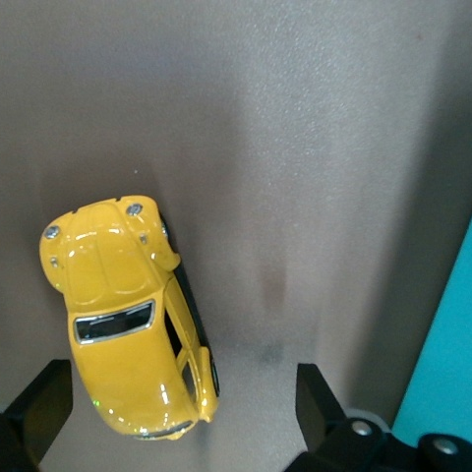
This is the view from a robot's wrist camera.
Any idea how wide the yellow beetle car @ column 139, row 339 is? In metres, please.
0.054

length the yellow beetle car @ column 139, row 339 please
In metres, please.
0.096

